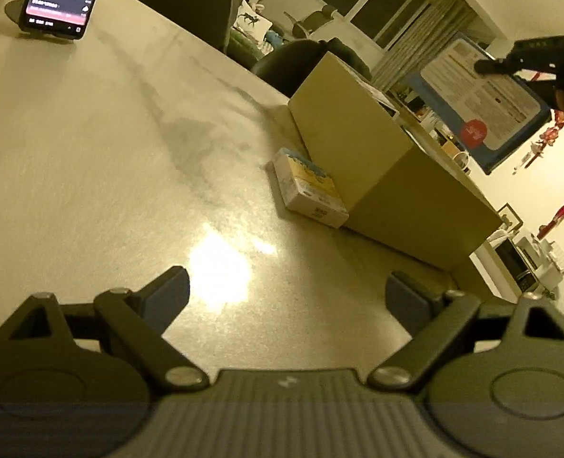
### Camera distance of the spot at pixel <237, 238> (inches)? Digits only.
10

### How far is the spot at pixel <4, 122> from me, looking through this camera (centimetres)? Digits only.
16

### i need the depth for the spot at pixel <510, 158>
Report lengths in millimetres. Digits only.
2714

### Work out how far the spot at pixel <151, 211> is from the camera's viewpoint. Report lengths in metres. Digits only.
0.21

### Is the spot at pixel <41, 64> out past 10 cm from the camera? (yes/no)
yes

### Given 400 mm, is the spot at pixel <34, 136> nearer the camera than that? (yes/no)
yes

